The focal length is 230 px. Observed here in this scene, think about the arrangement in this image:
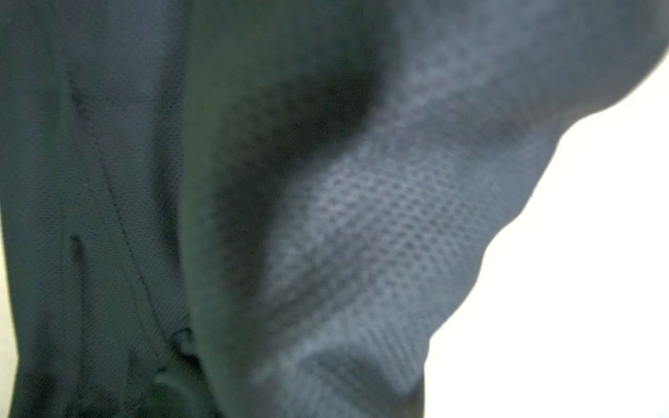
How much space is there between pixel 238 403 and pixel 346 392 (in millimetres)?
27

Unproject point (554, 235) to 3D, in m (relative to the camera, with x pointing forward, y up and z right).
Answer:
(0.118, -0.015, 0.114)

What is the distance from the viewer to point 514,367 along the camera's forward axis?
0.450ft

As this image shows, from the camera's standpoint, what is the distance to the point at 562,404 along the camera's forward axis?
0.149 metres

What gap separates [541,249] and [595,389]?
0.369ft

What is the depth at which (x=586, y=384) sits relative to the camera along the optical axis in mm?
147

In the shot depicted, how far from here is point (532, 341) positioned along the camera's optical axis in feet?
0.439

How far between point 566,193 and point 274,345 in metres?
0.145

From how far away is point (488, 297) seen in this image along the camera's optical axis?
12.3cm

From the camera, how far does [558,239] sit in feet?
0.390

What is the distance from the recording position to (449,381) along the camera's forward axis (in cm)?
13.5

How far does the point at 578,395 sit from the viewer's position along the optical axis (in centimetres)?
14.9

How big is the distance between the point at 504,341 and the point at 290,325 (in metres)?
0.138

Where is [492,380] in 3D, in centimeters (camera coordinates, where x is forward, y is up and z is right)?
(13.8, -9.8, 9.7)

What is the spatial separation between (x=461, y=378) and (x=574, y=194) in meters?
0.110

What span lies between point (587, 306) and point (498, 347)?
2.15 inches

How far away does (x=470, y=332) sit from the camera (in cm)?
12.8

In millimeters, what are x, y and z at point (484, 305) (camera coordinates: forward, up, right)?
(124, -50, 83)
